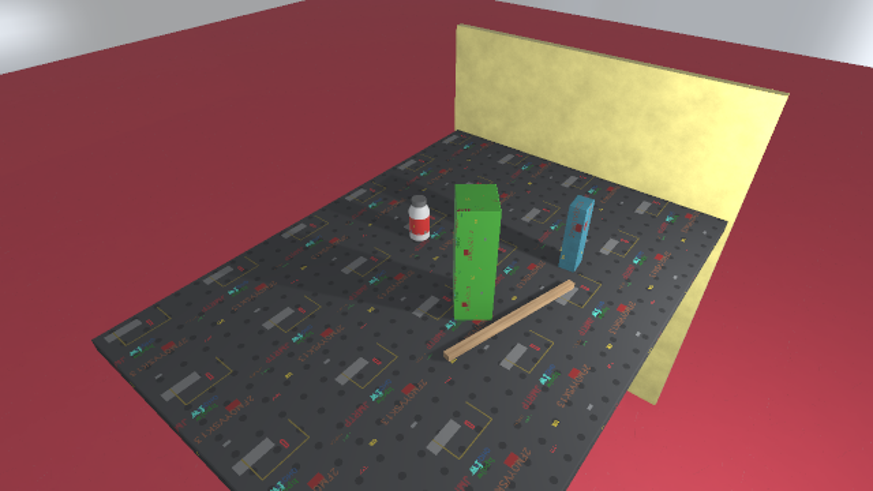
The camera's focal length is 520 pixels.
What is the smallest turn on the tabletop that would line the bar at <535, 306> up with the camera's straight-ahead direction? 54°
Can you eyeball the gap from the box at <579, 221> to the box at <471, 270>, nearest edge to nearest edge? 15.8 cm
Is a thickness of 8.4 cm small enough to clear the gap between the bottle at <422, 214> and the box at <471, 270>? yes
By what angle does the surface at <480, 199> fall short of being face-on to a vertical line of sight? 0°
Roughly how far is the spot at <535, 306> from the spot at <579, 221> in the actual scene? 17.5 cm
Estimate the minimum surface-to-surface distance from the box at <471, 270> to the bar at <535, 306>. 1.6 cm
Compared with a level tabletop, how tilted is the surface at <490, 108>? 90°
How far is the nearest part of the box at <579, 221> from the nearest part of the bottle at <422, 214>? 27.7 cm
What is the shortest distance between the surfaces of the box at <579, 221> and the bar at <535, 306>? 3.8 cm
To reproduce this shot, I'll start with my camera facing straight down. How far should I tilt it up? 52°
